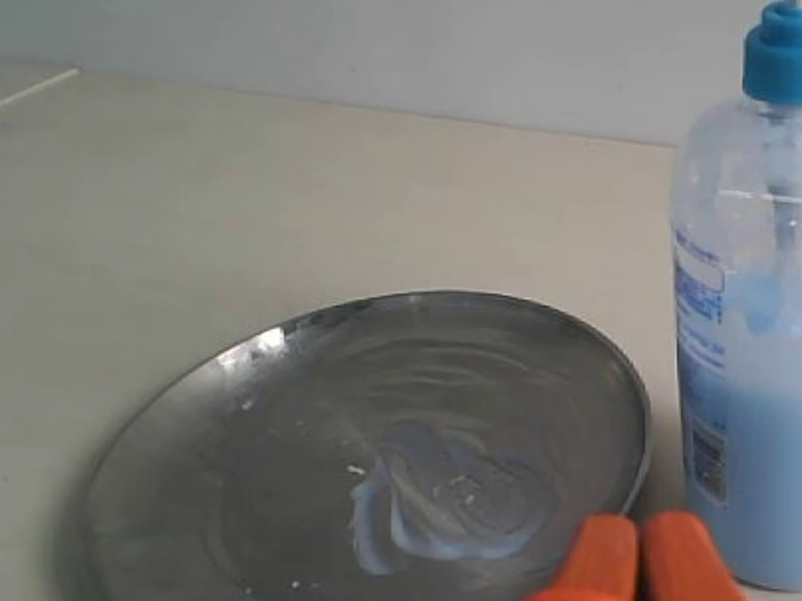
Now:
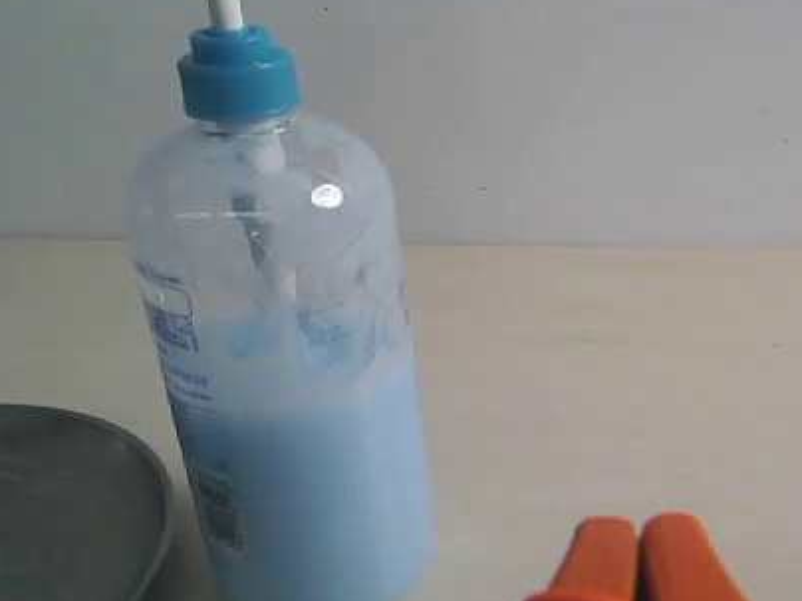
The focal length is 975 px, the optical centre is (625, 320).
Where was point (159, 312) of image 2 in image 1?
[690, 280]
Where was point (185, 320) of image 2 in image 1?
[715, 294]
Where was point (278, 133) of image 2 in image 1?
out of view
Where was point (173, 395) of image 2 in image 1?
[685, 350]
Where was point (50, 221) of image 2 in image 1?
[552, 119]
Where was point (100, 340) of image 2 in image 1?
[589, 243]
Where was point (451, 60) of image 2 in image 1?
out of view
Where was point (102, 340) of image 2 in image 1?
[591, 243]
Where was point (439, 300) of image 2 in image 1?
out of view
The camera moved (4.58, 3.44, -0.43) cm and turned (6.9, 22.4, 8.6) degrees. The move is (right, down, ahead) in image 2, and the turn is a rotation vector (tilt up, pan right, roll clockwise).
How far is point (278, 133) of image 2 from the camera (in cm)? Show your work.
Same point in image 1: out of view, so can't triangulate
Depth by eye ≈ 31.5 cm
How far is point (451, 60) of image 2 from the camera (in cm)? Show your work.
Same point in image 1: out of view, so can't triangulate
Depth by eye ≈ 64.6 cm
